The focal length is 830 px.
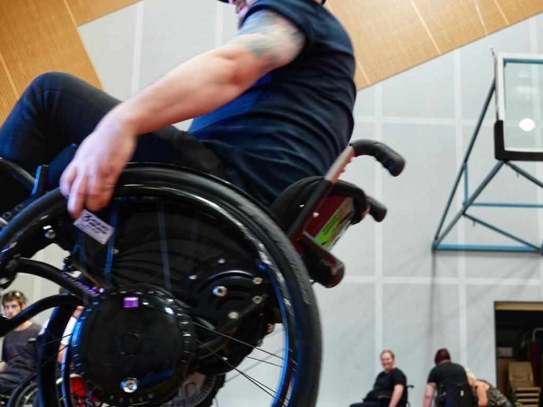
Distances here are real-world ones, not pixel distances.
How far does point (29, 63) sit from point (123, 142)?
1008 centimetres

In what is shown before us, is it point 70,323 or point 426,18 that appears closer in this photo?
point 70,323

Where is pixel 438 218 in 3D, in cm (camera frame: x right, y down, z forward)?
(218, 20, 1065)

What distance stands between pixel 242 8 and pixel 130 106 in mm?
539

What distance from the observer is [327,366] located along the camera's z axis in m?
10.2

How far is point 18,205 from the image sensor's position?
155 centimetres

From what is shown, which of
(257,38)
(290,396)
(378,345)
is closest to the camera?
(290,396)

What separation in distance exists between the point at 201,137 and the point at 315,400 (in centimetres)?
55

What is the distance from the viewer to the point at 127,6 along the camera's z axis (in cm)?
1120

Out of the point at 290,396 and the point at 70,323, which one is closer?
the point at 290,396

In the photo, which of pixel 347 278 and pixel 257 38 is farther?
pixel 347 278

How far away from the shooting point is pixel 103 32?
36.3ft

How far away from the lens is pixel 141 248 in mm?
1328

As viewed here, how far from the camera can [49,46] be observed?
10.9 meters

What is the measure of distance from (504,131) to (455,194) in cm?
201

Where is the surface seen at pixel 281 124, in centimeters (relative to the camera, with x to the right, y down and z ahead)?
(2, -15, 153)

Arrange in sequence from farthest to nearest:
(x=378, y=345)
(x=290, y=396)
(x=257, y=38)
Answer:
(x=378, y=345)
(x=257, y=38)
(x=290, y=396)

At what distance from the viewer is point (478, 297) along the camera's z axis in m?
10.5

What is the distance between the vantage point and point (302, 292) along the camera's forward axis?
118 centimetres

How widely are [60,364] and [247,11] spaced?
2.39 feet

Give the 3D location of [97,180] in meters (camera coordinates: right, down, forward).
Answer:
(-0.25, -0.03, 1.24)

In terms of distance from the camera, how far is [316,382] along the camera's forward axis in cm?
116

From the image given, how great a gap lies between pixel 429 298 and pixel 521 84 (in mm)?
2992
